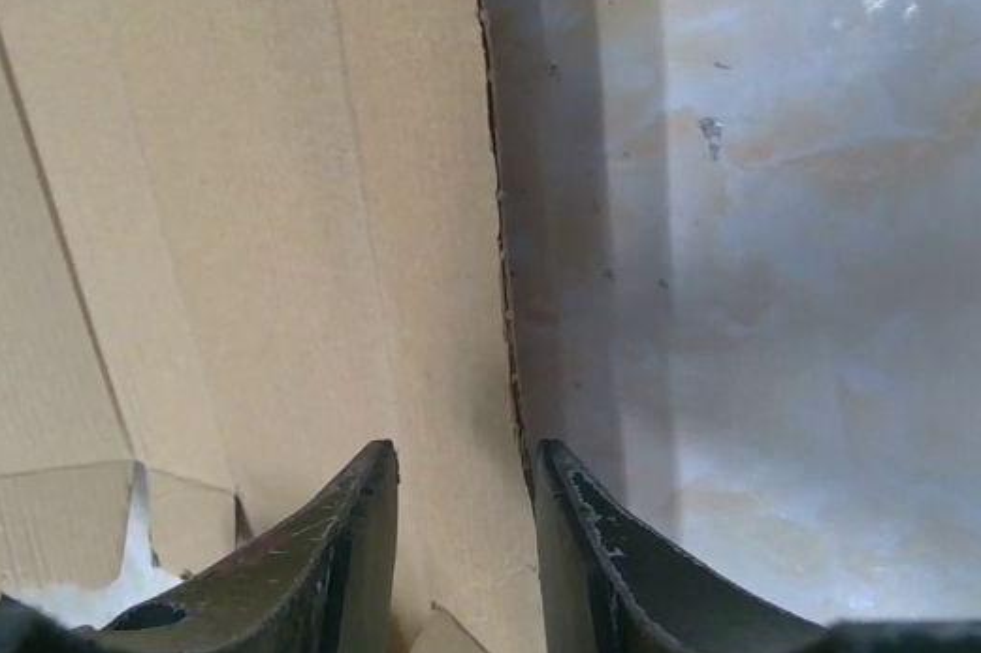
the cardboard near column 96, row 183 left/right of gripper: left
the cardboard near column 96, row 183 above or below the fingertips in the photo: above
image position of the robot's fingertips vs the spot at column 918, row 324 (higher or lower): lower
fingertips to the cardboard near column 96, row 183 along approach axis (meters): 0.10
